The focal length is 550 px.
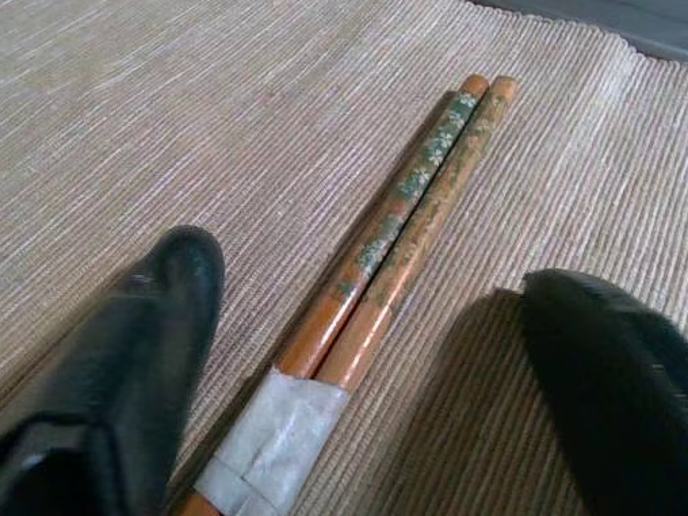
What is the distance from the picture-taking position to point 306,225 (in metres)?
0.12

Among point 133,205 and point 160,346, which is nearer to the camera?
point 160,346

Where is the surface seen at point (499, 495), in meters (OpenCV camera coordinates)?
(0.024, 0.037, 0.086)

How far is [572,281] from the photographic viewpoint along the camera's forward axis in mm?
91

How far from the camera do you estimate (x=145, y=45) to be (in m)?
0.15

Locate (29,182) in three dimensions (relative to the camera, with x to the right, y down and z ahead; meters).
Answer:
(-0.071, -0.017, 0.118)

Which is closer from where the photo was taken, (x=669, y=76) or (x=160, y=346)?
(x=160, y=346)

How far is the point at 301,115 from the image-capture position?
13.4cm

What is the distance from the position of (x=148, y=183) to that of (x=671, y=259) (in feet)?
0.37

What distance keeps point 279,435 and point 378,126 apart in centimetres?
7.8

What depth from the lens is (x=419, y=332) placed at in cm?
10.2

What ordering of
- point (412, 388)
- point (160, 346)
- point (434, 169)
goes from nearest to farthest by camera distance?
point (160, 346) < point (412, 388) < point (434, 169)

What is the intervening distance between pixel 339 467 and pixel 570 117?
0.339ft

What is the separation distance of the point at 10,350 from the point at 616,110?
0.490 ft

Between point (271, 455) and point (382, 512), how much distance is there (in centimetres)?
1.9

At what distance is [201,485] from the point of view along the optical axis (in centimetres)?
8.2

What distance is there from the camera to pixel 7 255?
107 millimetres

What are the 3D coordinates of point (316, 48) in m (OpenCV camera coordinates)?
(-0.008, -0.059, 0.151)

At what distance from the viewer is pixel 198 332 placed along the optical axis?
0.290 ft

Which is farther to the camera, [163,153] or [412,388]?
[163,153]

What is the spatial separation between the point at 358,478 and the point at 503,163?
79 millimetres

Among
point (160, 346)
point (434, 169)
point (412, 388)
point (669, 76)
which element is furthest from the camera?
point (669, 76)

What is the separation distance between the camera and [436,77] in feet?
0.47
